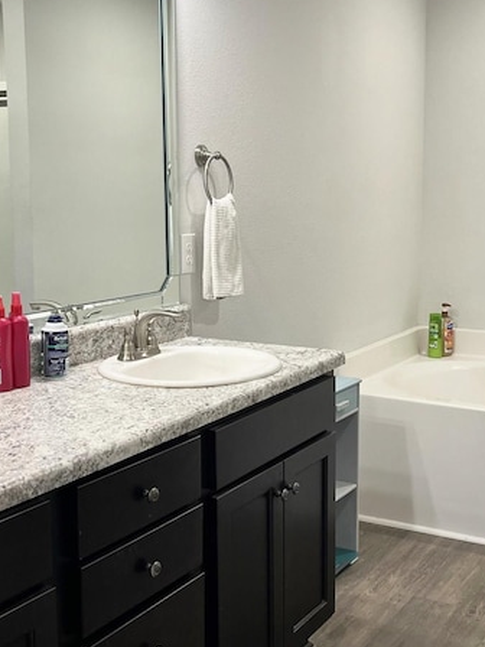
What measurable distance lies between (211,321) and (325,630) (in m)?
0.99

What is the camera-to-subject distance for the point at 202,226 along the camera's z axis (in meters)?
2.83

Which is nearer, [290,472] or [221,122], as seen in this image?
[290,472]

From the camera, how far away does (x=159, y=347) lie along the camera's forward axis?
2.57 meters

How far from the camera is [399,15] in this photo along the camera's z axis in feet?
12.9

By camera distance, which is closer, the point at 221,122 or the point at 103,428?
the point at 103,428

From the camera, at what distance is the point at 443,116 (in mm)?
4237

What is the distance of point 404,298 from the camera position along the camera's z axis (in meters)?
4.27

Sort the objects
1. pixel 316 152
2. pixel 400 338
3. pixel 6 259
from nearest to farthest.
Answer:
pixel 6 259
pixel 316 152
pixel 400 338

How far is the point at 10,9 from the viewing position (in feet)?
7.22

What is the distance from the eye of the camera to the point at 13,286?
2.26 meters

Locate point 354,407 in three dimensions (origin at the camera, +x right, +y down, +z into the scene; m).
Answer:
(0.39, 0.29, 3.17)

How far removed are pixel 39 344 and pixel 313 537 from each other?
0.87 meters

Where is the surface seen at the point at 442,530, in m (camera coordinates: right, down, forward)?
(0.76, 0.79, 3.46)

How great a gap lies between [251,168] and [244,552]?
1369 mm

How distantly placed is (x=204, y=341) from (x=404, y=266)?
1.78 metres

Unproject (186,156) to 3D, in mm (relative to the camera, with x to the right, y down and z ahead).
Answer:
(-162, -492, 2747)

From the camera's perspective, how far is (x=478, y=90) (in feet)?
13.6

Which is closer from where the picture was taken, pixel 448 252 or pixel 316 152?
pixel 316 152

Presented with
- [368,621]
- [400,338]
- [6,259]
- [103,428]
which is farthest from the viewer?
[400,338]

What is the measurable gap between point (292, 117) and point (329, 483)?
1.36 m

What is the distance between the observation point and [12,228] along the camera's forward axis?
7.36 feet

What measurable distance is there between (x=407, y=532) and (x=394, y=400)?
1.66ft
